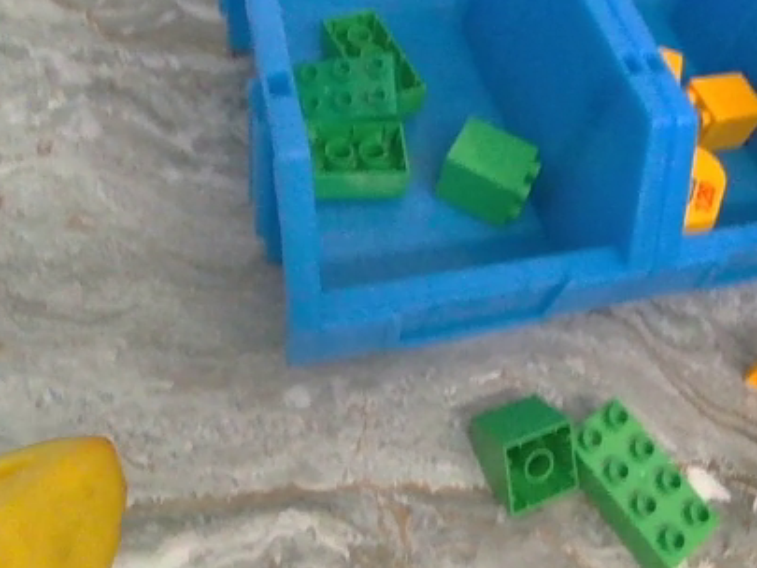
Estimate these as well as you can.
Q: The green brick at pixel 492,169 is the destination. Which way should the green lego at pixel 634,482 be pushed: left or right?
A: left
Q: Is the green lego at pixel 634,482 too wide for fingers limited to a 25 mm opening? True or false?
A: true
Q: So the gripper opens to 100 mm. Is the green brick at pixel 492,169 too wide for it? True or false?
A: false
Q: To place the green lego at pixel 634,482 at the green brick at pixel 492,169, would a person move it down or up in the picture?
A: up
